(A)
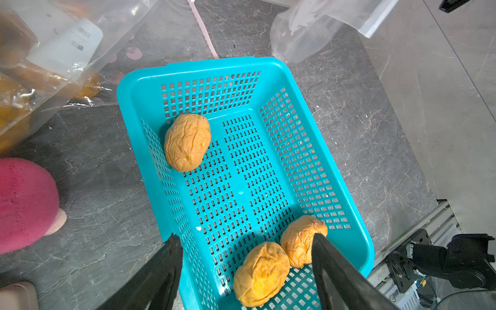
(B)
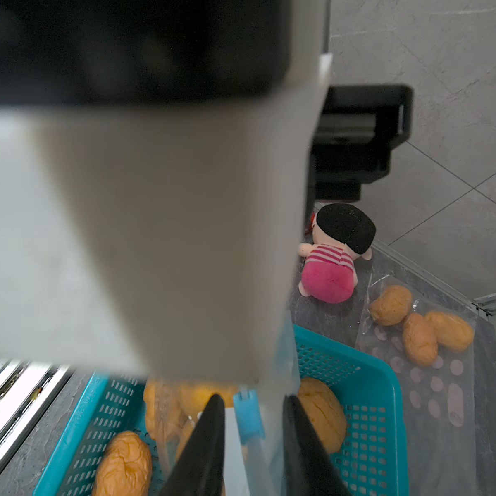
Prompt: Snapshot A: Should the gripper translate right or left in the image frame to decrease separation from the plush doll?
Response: left

